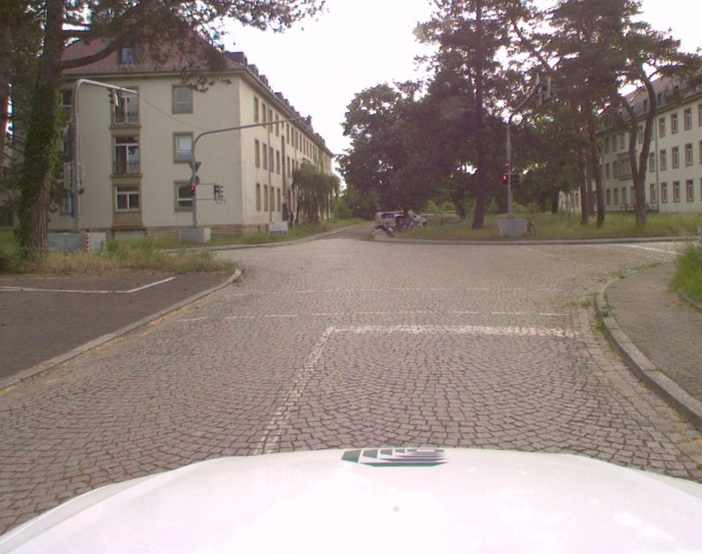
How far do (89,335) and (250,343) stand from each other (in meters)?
2.69

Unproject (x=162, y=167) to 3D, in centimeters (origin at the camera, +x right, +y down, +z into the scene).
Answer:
(-1343, -786, 4529)

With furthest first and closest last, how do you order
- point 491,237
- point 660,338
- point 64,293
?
point 491,237, point 64,293, point 660,338

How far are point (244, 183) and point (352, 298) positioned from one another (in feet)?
117

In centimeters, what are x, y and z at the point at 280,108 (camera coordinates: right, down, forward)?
(-661, -1581, 5829)

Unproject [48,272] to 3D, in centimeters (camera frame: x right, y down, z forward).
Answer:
(-797, -17, 1719)

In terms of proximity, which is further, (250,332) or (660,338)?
(250,332)

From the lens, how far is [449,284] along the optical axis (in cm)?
1326

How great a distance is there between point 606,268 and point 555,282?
3.94 metres

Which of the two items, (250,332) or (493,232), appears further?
(493,232)

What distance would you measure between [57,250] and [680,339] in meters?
17.6

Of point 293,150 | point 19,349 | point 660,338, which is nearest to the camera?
point 660,338

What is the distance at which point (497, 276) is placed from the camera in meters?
14.7

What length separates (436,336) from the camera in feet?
25.2

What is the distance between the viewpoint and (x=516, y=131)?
114 ft

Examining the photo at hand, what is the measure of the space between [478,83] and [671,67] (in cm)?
1238

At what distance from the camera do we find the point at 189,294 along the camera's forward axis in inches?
511

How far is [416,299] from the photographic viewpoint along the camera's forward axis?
36.1 feet

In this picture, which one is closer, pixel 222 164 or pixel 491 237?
pixel 491 237

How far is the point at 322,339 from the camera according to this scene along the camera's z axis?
7755mm

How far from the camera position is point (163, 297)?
41.3 feet

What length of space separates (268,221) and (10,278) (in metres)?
38.6

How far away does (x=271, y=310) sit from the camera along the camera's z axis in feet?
34.5
